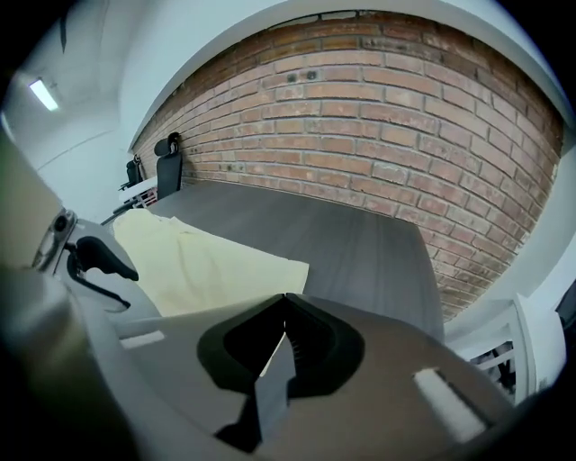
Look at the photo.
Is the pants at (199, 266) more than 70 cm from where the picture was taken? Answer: no
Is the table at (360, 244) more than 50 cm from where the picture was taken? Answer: no
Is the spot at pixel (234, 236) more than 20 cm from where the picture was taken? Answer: yes
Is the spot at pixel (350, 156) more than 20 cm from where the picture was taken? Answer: yes
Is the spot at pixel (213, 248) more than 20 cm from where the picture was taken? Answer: yes
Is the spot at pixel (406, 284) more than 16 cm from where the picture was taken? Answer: yes
